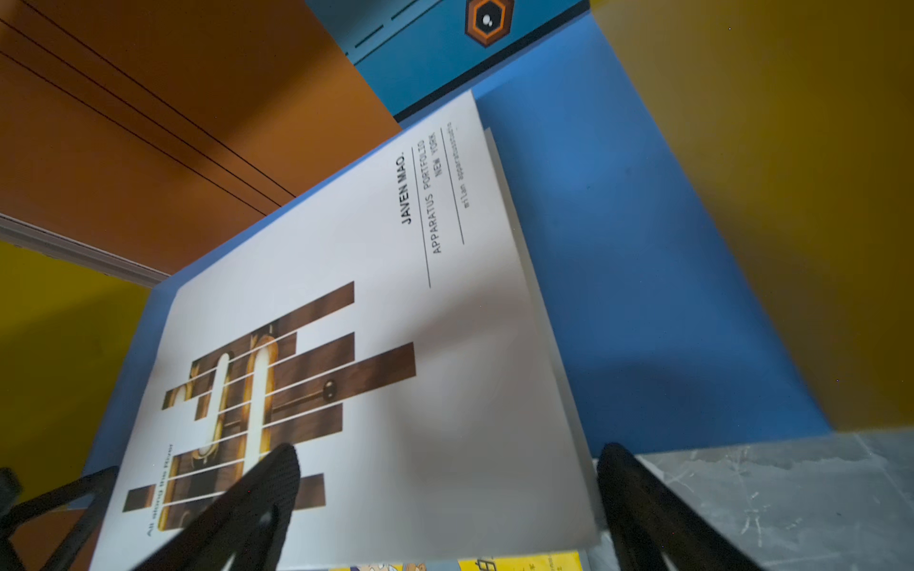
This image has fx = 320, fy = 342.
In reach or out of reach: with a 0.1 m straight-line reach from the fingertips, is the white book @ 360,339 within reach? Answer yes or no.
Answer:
yes
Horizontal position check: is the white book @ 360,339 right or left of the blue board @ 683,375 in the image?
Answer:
left
